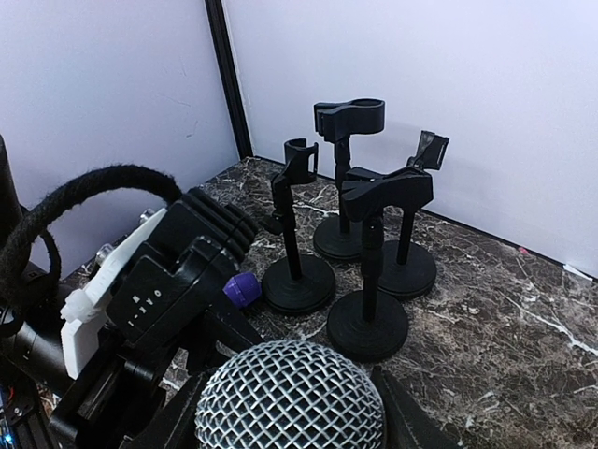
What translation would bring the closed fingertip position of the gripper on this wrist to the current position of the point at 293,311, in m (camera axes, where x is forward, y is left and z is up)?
(0.338, -0.004, -0.066)

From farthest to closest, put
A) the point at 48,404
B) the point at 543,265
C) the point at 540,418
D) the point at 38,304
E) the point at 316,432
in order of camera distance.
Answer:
the point at 543,265 → the point at 48,404 → the point at 540,418 → the point at 38,304 → the point at 316,432

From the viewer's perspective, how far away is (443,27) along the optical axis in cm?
38.7

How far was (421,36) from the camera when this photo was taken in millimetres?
420

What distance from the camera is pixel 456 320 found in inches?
15.18

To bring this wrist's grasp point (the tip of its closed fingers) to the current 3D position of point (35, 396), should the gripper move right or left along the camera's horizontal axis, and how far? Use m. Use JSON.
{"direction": "left", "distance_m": 0.404}

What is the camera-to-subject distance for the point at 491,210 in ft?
1.640

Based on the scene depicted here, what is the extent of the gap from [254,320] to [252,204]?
0.293 m

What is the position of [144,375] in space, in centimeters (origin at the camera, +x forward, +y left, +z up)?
(11.8, 6.3, -6.4)

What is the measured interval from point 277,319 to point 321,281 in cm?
8.6

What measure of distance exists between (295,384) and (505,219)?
569 millimetres

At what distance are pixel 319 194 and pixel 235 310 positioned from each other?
20.29 inches

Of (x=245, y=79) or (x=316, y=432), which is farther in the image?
(x=245, y=79)

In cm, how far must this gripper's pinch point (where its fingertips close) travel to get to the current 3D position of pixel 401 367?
31.5

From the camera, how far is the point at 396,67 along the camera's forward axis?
0.483 meters

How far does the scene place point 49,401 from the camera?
33.9cm

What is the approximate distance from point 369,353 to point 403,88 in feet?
1.398

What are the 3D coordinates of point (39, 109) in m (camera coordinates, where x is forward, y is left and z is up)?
(0.460, 0.485, 0.223)

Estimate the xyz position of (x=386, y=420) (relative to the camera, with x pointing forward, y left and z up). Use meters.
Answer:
(0.072, -0.026, -0.052)

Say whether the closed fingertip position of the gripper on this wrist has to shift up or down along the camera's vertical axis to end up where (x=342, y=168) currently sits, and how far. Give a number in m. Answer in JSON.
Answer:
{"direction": "up", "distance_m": 0.132}

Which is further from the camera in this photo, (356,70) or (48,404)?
(356,70)

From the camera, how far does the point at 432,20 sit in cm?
39.1

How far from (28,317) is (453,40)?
56.8 centimetres

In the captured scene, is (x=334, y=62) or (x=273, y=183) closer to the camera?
(x=273, y=183)

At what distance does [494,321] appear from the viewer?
14.58 inches

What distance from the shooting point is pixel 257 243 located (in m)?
0.570

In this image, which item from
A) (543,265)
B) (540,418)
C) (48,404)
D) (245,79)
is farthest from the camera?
(245,79)
